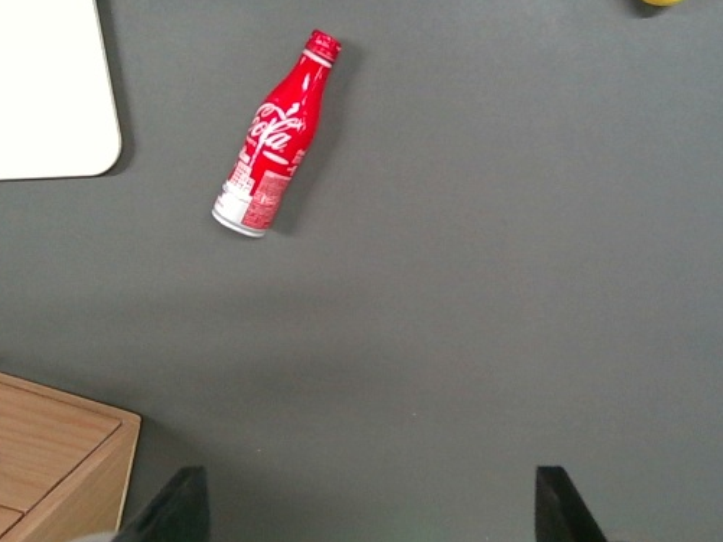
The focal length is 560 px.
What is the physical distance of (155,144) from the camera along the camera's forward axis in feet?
1.786

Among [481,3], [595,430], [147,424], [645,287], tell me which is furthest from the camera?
[147,424]

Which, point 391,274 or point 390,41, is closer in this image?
point 390,41

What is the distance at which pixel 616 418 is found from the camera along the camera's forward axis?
0.570m

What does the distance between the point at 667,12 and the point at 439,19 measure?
19.8 cm

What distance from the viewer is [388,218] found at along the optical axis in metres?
0.539

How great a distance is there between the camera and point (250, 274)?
568 millimetres

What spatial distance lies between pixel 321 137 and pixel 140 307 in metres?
0.258

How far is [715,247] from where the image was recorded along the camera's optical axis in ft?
1.685

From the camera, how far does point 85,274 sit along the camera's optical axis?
1.921ft

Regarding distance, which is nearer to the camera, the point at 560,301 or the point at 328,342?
the point at 560,301

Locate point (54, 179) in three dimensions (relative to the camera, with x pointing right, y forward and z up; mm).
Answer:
(-299, 563, 89)

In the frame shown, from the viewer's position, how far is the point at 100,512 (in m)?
0.576

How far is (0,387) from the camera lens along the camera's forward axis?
1.964ft

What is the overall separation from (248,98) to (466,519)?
1.659 feet

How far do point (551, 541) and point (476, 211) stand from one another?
434 millimetres

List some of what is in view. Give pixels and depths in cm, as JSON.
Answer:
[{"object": "tray", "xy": [12, 55], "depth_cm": 53.5}]

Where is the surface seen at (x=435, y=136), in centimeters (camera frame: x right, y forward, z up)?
(6.9, 51.5, 12.5)
